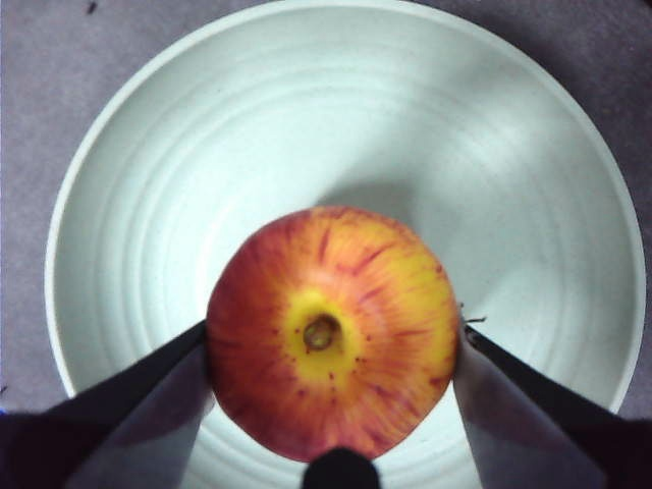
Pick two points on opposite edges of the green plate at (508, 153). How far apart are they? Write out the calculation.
Real size ≈ 18.7 cm
Opposite edges: (60, 192), (631, 208)
Size in pixels = √((631 - 60)² + (208 - 192)²) = 571 px
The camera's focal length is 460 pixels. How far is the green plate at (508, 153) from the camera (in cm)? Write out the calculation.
Distance from the camera = focal length × real size / size in pixels = 460 × 18.7 / 571 = 15.1 cm
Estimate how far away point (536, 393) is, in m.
0.096
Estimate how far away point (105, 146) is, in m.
0.152
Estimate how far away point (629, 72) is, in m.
0.162
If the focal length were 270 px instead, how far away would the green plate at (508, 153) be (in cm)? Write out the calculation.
Distance from the camera = focal length × real size / size in pixels = 270 × 18.7 / 571 = 8.8 cm
